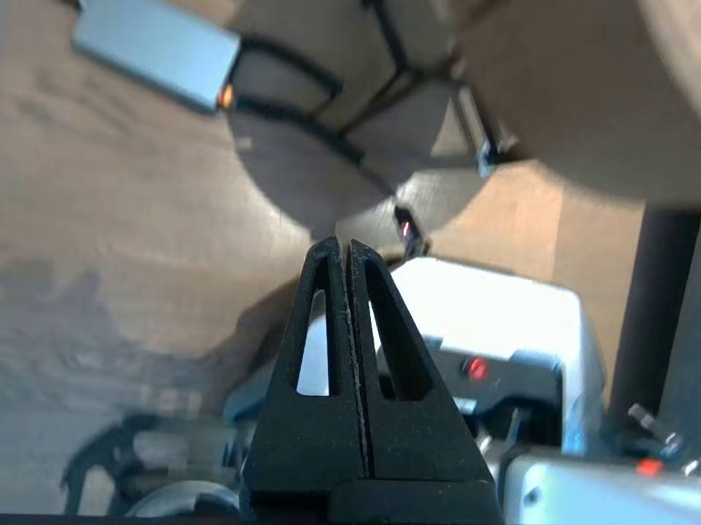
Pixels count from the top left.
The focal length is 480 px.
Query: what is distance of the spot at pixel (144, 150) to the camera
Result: 28.5 inches
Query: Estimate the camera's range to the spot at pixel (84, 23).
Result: 24.7 inches
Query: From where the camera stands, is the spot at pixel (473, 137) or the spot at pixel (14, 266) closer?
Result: The spot at pixel (14, 266)
